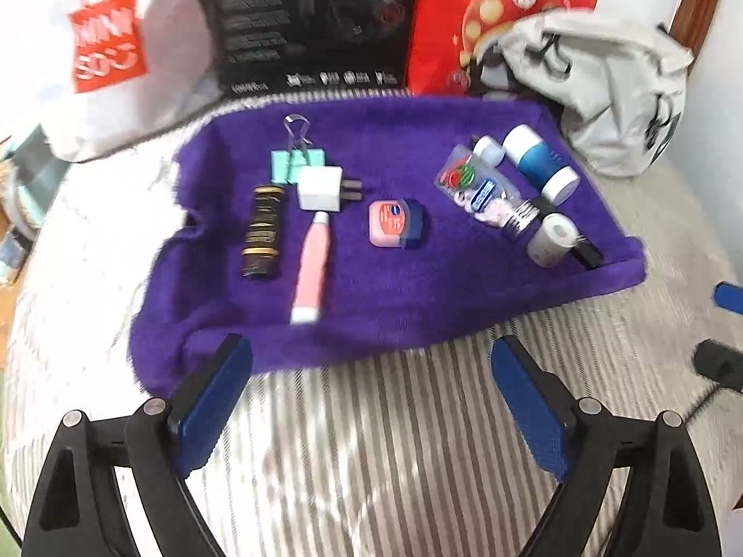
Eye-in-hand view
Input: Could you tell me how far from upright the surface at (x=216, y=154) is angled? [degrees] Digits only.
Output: 34
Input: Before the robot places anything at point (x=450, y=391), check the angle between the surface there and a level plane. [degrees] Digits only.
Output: 0
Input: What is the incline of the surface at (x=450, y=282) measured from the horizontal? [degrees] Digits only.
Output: 1
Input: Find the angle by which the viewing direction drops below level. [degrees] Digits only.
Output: 61
